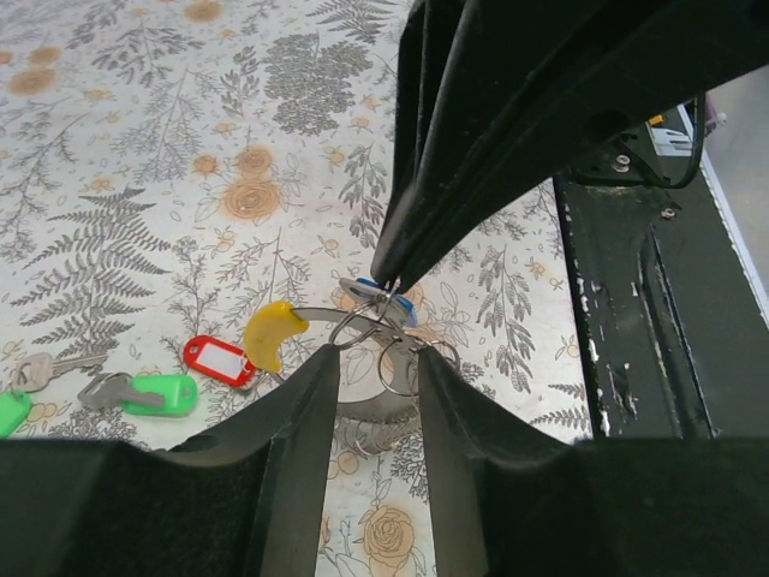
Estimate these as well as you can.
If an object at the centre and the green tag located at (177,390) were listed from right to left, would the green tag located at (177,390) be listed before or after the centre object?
after

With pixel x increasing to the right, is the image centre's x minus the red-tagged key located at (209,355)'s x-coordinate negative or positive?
positive

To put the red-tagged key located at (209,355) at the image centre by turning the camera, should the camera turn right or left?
left

